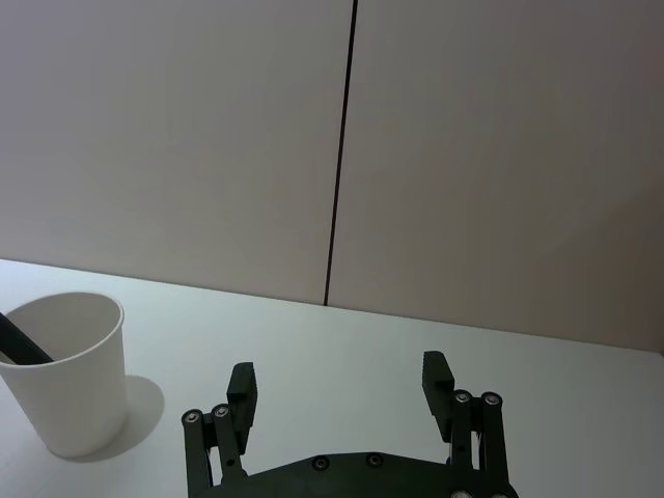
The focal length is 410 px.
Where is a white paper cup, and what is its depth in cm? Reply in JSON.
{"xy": [73, 398], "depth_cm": 29.2}
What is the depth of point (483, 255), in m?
0.47
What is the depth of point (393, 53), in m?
0.38
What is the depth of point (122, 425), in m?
0.36
